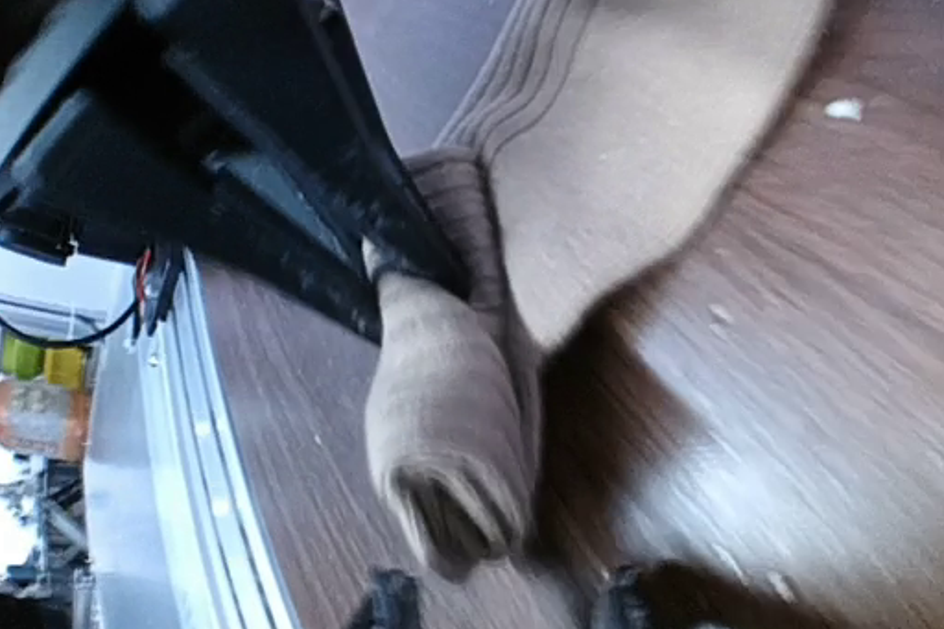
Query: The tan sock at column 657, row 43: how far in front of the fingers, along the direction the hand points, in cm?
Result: About 5.2 centimeters.
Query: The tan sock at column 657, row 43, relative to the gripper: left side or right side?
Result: Right.
